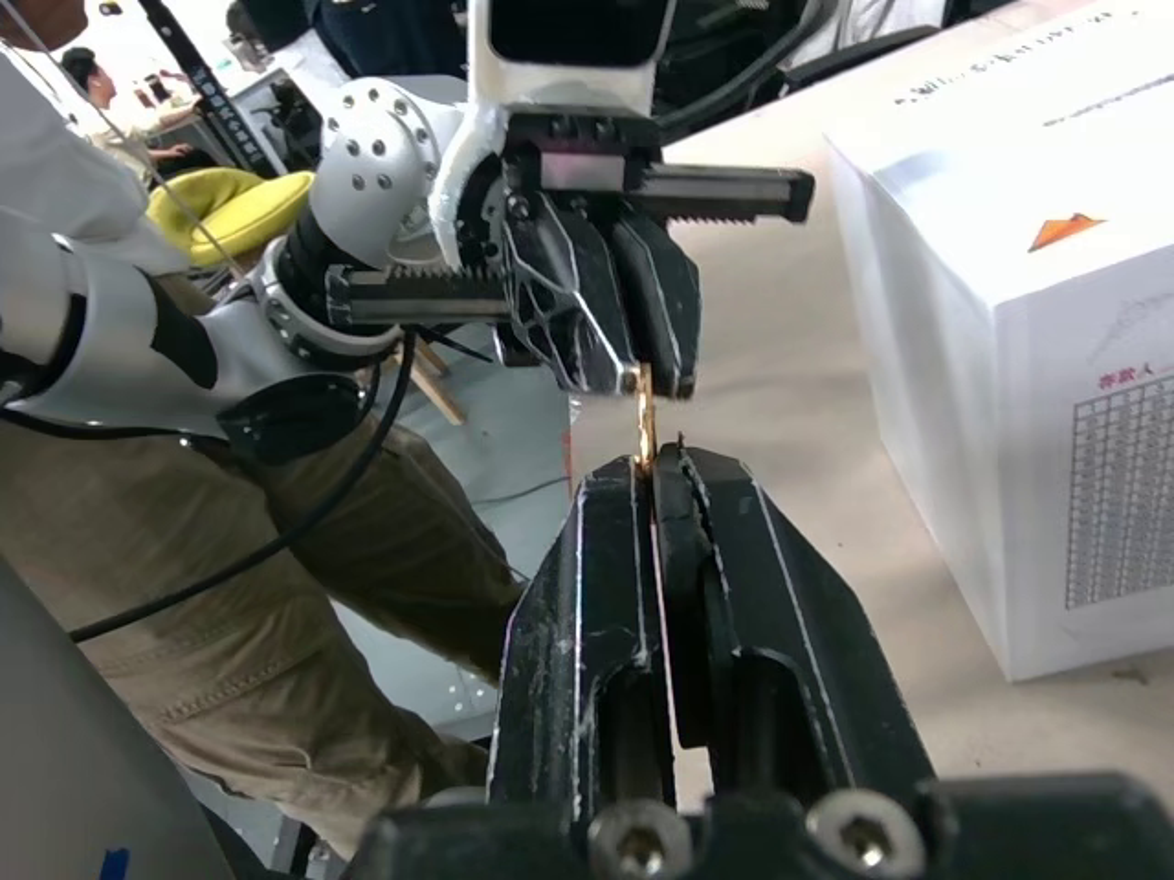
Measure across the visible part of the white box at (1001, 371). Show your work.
True size ≈ 18.6 cm
Opposite edges: (1001, 46), (1001, 668)
Size in the image = 668 - 46 = 622 px
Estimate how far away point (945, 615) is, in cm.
23.8
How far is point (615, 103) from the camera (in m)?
0.182
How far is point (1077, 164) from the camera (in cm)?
16.2
